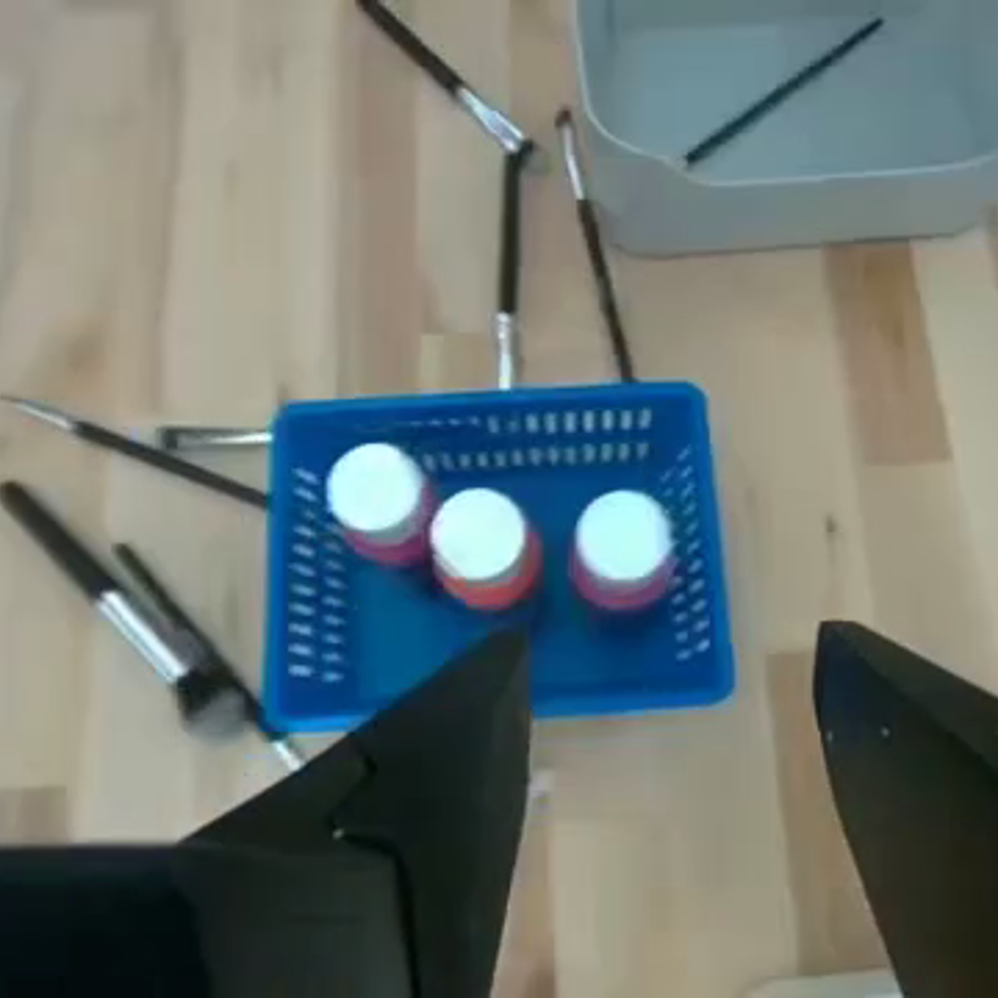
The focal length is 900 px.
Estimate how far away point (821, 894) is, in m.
0.329
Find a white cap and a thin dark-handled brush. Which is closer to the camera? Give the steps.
White cap: pixel (627, 528), depth: about 26.1 cm
Thin dark-handled brush: pixel (816, 67), depth: about 42.8 cm
Comparison: 26.1 < 42.8
Answer: white cap
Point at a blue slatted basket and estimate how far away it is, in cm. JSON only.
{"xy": [558, 444], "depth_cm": 35.0}
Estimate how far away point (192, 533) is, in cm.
36.2
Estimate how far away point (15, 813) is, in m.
0.330
